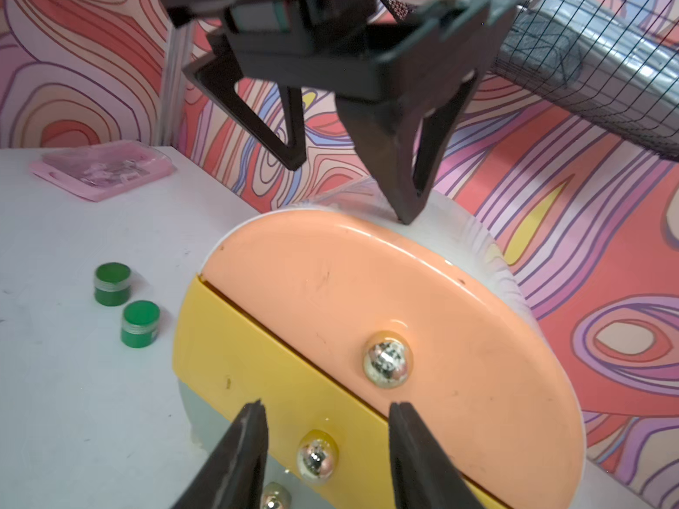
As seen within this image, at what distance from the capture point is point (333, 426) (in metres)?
0.154

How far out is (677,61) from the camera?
25.7 cm

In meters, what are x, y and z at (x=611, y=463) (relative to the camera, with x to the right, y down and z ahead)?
(0.461, 0.330, 0.507)

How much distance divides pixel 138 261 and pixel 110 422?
20.2cm

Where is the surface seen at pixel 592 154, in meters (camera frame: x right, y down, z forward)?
(0.360, -0.133, 0.424)

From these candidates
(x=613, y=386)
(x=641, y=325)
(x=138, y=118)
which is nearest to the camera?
(x=641, y=325)

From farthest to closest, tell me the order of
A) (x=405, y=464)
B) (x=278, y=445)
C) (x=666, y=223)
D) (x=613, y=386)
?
1. (x=613, y=386)
2. (x=666, y=223)
3. (x=278, y=445)
4. (x=405, y=464)

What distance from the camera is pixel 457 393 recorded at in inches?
5.24

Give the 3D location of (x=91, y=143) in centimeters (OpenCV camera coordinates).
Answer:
(-50.3, -21.0, 57.5)

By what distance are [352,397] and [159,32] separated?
2.450 ft

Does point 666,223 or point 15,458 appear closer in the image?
point 15,458

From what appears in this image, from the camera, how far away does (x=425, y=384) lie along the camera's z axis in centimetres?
13.6

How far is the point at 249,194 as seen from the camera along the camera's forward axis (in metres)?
0.666

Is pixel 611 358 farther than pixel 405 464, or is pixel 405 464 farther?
pixel 611 358

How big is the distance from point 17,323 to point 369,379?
341 mm

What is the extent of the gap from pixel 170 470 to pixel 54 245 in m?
0.292

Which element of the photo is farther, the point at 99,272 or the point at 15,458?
the point at 99,272

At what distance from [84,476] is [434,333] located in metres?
0.272

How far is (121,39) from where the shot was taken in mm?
530

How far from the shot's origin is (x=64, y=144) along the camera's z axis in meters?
0.538

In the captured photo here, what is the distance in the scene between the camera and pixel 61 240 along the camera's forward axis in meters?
0.353

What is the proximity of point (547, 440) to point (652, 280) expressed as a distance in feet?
1.531

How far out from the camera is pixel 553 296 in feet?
1.582
